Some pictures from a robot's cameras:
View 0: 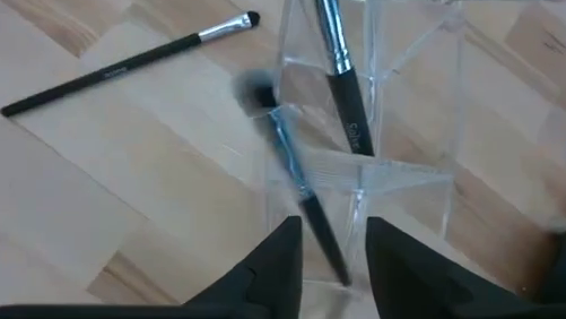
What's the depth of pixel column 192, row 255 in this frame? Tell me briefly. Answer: Roughly 7.4 in.
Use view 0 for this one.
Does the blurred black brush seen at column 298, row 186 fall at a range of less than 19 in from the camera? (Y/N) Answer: Y
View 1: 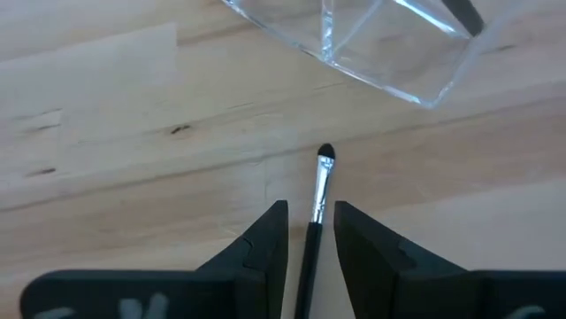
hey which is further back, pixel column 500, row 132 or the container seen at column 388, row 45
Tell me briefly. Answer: Probably the container seen at column 388, row 45.
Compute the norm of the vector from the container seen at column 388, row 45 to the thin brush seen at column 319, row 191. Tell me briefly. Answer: Best guess: 3.3 in.
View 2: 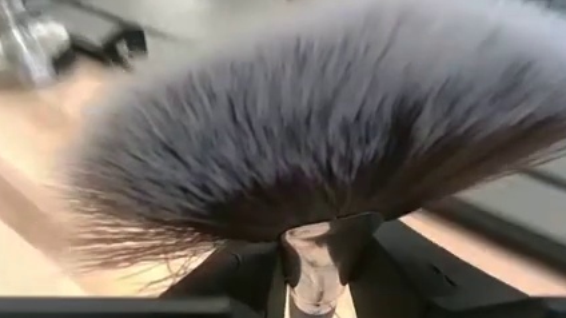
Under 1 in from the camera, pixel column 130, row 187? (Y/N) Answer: N
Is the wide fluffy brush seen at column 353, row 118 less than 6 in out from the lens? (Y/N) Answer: Y
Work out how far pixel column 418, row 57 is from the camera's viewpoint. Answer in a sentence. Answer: The depth is 2.7 in.
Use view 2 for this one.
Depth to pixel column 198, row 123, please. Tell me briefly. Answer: About 2.8 in from the camera.
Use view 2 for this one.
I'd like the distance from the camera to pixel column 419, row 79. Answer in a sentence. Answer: That's 2.7 in.
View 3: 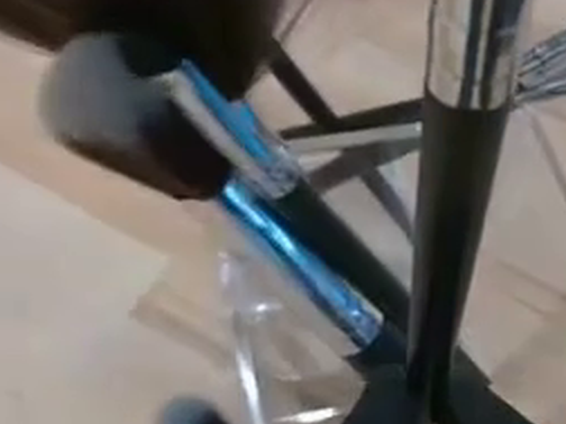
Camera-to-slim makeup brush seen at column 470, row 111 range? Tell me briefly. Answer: About 2.7 in.
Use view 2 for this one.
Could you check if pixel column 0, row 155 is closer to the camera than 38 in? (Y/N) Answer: Y
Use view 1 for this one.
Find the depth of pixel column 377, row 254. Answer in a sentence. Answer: That's 2.6 in.
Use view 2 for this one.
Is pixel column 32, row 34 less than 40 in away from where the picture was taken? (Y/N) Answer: Y
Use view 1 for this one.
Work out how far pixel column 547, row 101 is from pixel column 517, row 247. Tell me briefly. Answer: 2.6 in
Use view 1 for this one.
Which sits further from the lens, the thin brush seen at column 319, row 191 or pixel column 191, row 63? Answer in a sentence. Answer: The more distant is pixel column 191, row 63.
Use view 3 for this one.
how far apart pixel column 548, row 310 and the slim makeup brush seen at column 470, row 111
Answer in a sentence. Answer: I'd say 6.2 in.
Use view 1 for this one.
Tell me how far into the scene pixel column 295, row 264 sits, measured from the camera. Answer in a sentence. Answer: That's 4.7 in.
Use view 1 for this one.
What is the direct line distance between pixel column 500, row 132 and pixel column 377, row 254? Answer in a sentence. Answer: They're about 3.8 in apart.
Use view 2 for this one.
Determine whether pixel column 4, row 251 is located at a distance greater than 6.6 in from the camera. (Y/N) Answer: Y
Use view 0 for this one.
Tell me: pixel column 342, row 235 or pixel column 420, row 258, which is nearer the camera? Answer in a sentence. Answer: Pixel column 420, row 258 is nearer the lens.
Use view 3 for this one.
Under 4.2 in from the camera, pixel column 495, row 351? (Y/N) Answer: N
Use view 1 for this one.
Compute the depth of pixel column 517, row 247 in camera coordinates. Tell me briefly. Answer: Maybe 4.3 in.
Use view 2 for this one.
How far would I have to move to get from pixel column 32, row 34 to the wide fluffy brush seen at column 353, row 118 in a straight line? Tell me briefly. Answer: Roughly 22.8 in in a straight line.
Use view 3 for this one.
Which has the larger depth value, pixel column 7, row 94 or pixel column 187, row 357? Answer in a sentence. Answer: Pixel column 7, row 94 is farther.
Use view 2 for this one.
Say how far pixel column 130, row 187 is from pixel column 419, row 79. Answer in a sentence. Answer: That's roughly 2.0 in.
